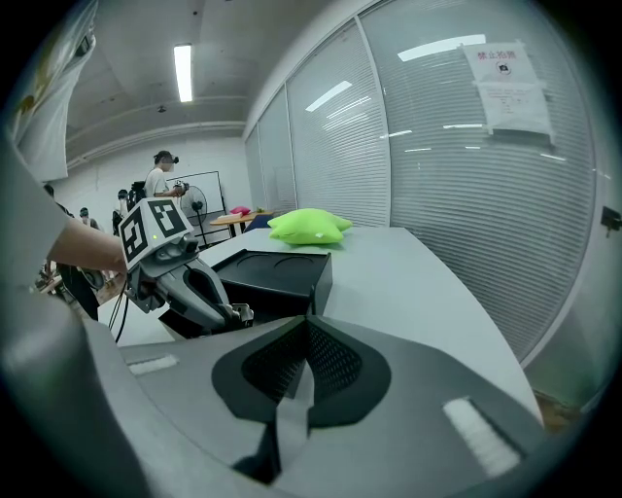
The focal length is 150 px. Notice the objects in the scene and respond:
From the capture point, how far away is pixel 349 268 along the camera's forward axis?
39.0cm

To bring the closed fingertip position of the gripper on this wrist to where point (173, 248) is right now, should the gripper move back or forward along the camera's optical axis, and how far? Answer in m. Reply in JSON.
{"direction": "forward", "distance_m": 0.044}

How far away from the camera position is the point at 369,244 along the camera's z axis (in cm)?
54.6

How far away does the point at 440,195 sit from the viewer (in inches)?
21.52

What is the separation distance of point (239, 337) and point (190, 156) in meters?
3.94

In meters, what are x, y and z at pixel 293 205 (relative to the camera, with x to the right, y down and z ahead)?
(-0.195, -0.471, 1.680)

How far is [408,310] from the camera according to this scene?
223 millimetres

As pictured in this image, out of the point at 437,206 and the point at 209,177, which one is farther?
the point at 209,177

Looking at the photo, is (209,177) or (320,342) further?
(209,177)

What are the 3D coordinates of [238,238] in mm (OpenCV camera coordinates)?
(-418, -41, 804)

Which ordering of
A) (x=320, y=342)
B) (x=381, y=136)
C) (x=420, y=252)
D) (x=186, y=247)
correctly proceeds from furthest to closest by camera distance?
(x=381, y=136) → (x=420, y=252) → (x=186, y=247) → (x=320, y=342)

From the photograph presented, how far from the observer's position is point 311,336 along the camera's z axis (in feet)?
0.29

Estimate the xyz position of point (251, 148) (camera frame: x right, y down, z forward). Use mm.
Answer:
(-1190, -1956, 2517)

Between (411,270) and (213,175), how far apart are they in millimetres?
3611

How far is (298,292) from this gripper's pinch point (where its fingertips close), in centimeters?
10.4

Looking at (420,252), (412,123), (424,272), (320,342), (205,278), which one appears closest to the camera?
(320,342)

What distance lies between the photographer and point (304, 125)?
1159 millimetres

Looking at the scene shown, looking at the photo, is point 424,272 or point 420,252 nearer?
point 424,272

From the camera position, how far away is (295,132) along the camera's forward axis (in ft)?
4.22

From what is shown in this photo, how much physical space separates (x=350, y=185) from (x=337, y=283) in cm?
84.9

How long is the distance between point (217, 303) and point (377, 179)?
0.95 meters

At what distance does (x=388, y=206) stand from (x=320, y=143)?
783mm

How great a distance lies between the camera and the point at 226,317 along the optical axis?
6.46 inches

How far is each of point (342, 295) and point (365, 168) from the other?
0.85m

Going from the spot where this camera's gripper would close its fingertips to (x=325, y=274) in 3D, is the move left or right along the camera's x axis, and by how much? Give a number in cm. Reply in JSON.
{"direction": "right", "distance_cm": 3.3}

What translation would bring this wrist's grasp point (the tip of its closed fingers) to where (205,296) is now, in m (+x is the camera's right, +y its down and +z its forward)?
(-0.153, 0.024, 0.083)

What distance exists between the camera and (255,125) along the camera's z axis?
208.6 cm
